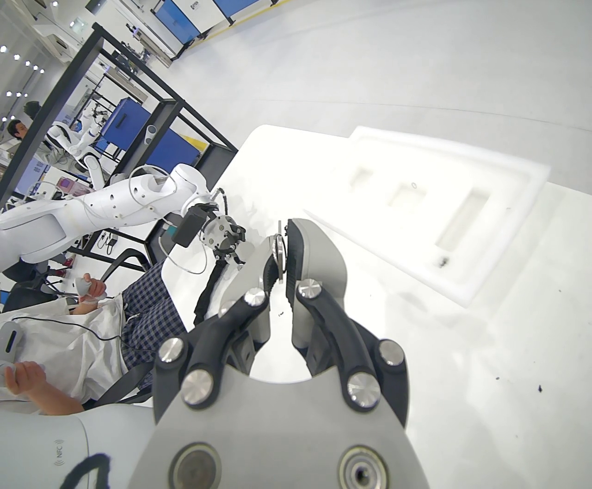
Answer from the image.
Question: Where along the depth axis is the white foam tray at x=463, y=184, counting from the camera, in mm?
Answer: 303 millimeters.

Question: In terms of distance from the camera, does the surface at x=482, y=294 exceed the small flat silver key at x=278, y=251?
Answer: Yes.

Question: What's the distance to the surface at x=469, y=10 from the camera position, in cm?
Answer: 111.8 centimeters.

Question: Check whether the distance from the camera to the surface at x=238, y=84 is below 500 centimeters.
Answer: Yes.

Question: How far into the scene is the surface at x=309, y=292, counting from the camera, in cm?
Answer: 8.7 centimeters.

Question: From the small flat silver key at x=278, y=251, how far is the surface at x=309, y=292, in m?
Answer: 0.032 meters.

